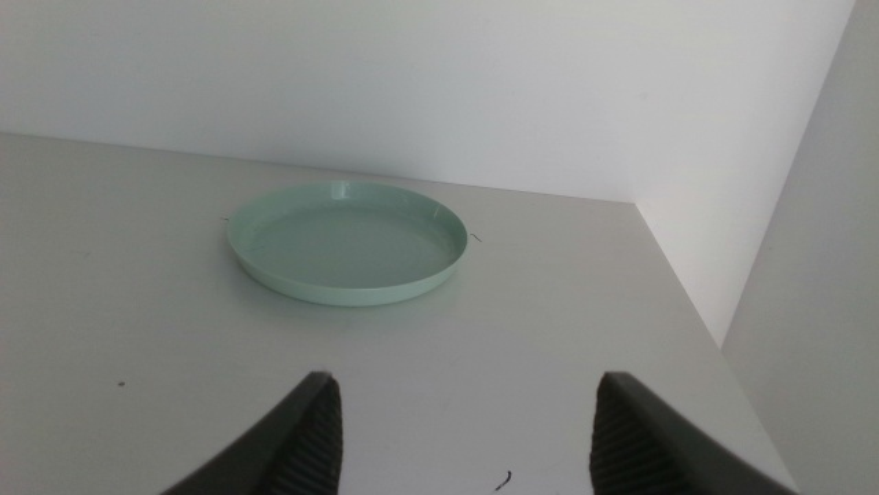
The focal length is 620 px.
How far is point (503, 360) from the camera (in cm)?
38.8
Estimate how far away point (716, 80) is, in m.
0.589
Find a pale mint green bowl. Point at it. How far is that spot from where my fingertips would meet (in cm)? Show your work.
Where the fingertips would meet: at (474, 411), depth ≈ 11.9 cm
Pale mint green bowl: at (344, 242), depth ≈ 50.0 cm
Ahead = object depth - fingertip depth = 50.0 - 11.9 = 38.1 cm
Right of the fingertips ≈ -8.4 cm
Down from the fingertips ≈ -3.4 cm
Distance = √(ahead² + right² + down²) = √(38.1² + (-8.4)² + (-3.4)²) = 39.2 cm
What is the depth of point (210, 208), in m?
0.537
